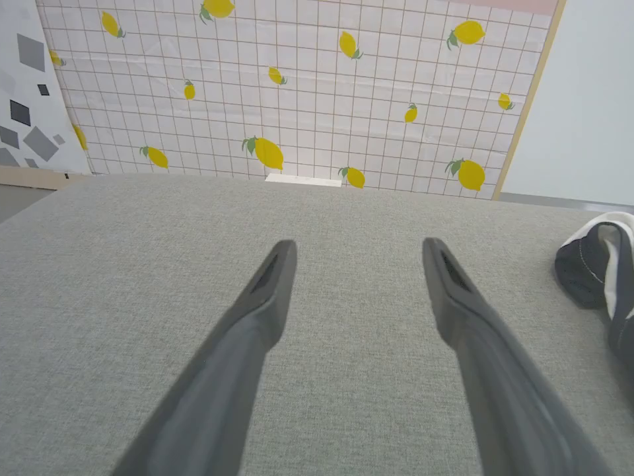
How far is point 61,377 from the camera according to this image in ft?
0.717

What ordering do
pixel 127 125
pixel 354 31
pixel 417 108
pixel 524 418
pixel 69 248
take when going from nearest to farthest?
pixel 524 418 < pixel 69 248 < pixel 354 31 < pixel 417 108 < pixel 127 125

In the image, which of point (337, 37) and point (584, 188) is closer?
point (337, 37)

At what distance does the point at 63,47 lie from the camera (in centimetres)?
86.0

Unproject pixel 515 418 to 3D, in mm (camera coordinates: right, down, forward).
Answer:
(40, 37, 62)

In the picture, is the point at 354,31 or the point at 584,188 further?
the point at 584,188

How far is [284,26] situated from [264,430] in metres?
0.845

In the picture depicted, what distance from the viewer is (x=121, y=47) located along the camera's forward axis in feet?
2.765

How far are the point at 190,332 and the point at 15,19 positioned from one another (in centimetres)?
109.3

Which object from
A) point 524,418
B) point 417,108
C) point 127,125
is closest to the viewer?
point 524,418

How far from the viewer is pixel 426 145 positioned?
875 mm

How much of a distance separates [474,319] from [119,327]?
0.251 metres

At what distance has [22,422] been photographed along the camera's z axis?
196 millimetres

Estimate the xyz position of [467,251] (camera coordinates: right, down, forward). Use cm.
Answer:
(15.3, 1.4, 32.2)

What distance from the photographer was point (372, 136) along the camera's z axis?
2.905 feet

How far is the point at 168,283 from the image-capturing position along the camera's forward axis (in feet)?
0.941

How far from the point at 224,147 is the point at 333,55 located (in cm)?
40.2

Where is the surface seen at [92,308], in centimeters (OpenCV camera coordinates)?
(-17.3, 5.4, 26.6)

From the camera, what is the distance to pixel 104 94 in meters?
0.923

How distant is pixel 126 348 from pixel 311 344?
0.127m

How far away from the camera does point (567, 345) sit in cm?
22.8

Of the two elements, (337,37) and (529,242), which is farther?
(337,37)

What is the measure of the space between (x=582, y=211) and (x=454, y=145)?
49.0 cm
